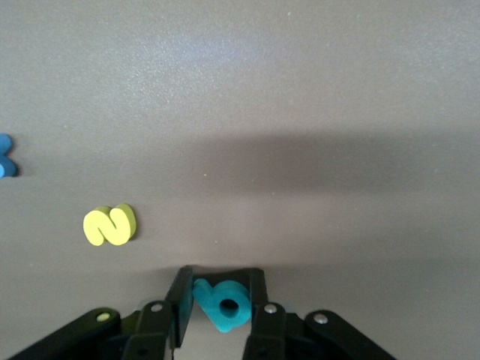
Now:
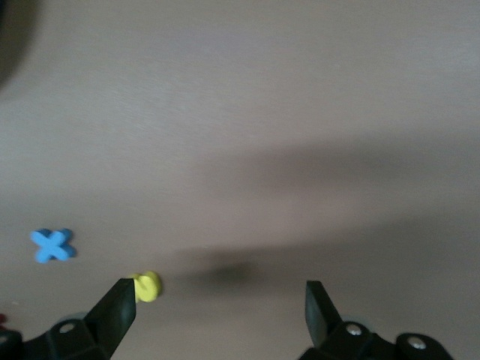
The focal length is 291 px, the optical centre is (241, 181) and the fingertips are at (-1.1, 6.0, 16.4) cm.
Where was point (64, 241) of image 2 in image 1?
[3, 152]
